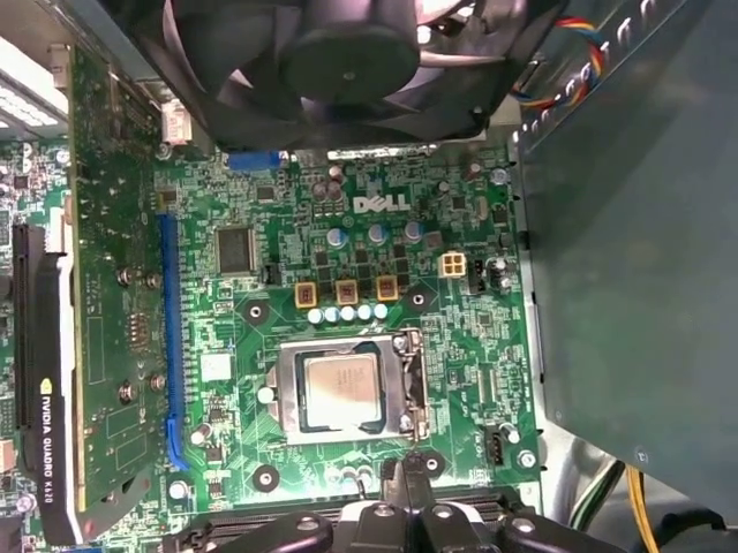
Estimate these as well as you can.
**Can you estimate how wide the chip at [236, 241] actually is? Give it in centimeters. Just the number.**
1.7

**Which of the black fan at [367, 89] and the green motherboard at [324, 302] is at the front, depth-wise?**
black fan

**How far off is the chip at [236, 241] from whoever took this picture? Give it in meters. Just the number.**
0.210

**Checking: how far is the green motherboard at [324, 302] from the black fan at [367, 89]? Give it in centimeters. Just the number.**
10.6

